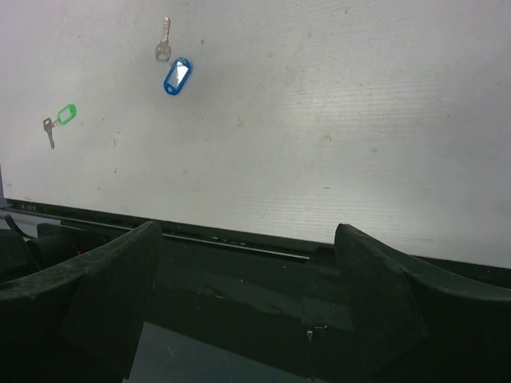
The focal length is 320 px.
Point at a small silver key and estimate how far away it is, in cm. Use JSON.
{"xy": [162, 48], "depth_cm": 39.3}
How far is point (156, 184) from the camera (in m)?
0.424
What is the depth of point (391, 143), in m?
0.277
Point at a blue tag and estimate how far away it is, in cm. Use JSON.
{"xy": [180, 71], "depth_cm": 38.2}
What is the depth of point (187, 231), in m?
0.407
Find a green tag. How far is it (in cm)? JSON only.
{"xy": [66, 115], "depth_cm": 50.5}
